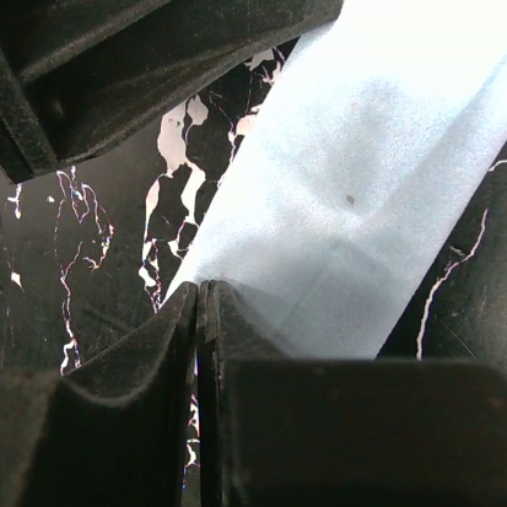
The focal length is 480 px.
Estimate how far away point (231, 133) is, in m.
0.14
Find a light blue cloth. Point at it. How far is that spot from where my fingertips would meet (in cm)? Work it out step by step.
Where the fingertips would meet: at (199, 289), depth ~ 14.9 cm
Light blue cloth: at (389, 113), depth ~ 11.7 cm
Forward = object depth - fingertip depth = 11.7 - 14.9 = -3.2 cm
Right of the fingertips ~ 4.8 cm
Down from the fingertips ~ -4.6 cm
Straight-line distance = sqrt(forward**2 + right**2 + down**2) = sqrt((-3.2)**2 + 4.8**2 + (-4.6)**2) = 7.4 cm
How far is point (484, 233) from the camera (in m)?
0.11
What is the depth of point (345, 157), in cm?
12.4
